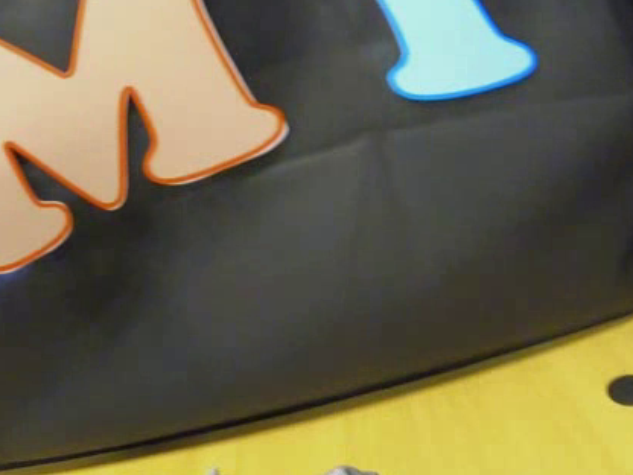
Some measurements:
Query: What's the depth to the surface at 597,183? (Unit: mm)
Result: ~501 mm.
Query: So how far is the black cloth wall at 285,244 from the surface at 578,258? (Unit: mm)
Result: ~340 mm.
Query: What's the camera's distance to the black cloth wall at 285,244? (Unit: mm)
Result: ~515 mm.
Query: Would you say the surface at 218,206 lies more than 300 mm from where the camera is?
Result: Yes.
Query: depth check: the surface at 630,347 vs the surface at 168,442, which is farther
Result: The surface at 168,442.
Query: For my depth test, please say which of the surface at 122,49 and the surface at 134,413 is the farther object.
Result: The surface at 134,413.
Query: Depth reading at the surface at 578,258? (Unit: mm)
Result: ~518 mm.
